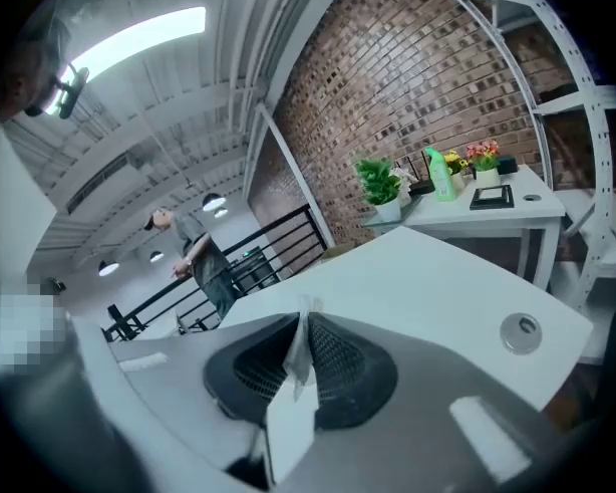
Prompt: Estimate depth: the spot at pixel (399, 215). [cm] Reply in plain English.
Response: Measured from the camera, the spot at pixel (399, 215) is 55 centimetres away.

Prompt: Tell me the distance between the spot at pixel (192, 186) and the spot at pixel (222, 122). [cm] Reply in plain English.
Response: The spot at pixel (192, 186) and the spot at pixel (222, 122) are 125 centimetres apart.

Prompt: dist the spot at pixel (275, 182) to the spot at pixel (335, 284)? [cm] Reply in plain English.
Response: From the spot at pixel (275, 182) to the spot at pixel (335, 284) it is 265 centimetres.

